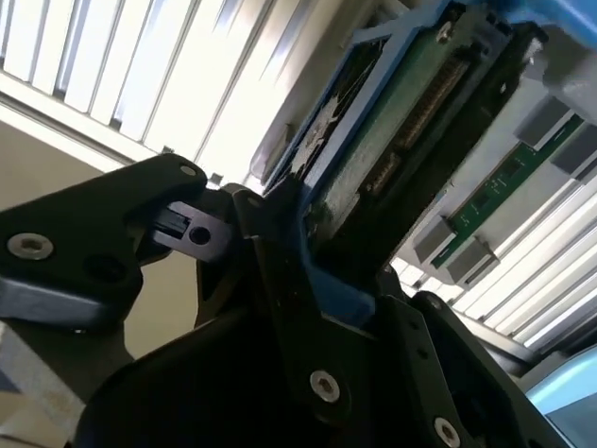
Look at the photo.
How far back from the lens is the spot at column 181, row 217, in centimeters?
10.4 centimeters.
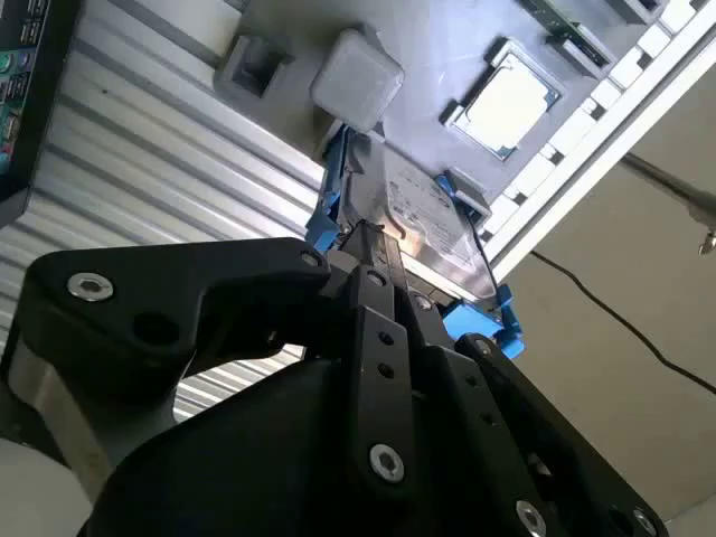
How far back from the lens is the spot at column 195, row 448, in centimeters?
6.2 centimeters.
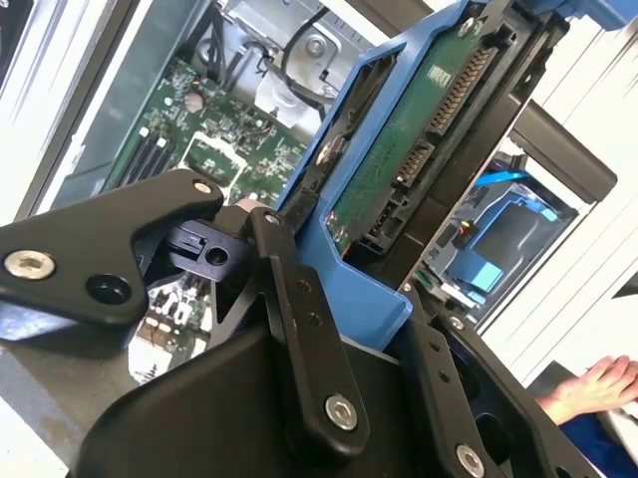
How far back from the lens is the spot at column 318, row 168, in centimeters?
17.3 centimeters.
